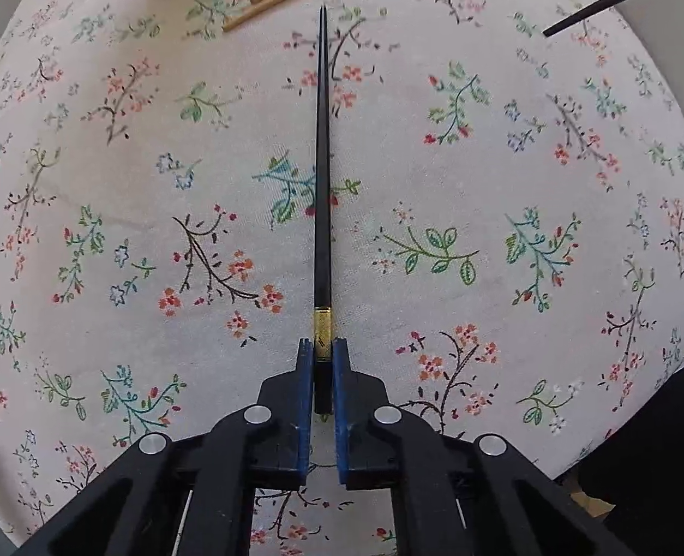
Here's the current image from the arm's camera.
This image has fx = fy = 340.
Q1. Could you estimate how far the surface at (x=364, y=461) is from the camera?
A. 4.4 in
B. 2.7 in
C. 7.0 in
D. 11.3 in
A1. B

Q2. I want to know how far the surface at (x=142, y=366) is from the camera.
A. 5.1 in
B. 1.2 in
C. 3.1 in
D. 1.9 in
A2. A

Q3. How far back from the lens is the surface at (x=348, y=52)?
A. 12.0 in
B. 5.5 in
A3. B

Q4. Based on this photo, what's the distance between the surface at (x=499, y=503) and the surface at (x=66, y=215)?
A. 4.1 in
B. 8.2 in
A4. B

Q5. Taking depth into account, what's the distance between the surface at (x=142, y=366) and the surface at (x=364, y=461)?
A. 22.4 in
B. 13.0 in
C. 7.5 in
D. 4.4 in
A5. D

